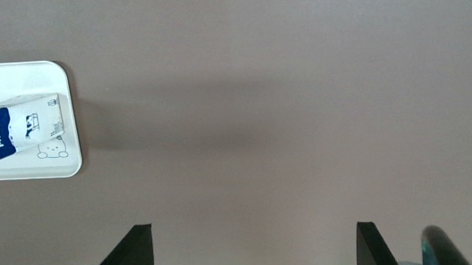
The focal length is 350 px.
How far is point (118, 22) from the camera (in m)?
0.596
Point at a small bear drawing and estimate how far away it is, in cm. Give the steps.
Location: (54, 148)
Edges: (38, 147), (65, 146)
Size in pixels = sqrt((65 - 38)^2 + (147 - 146)^2) = 27 px
True size ≈ 5.2 cm
Distance from the camera = focal length * true size / size in pixels = 350 * 5.2 / 27 = 67.4 cm
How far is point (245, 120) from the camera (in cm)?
62.7
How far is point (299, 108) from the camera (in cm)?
61.9
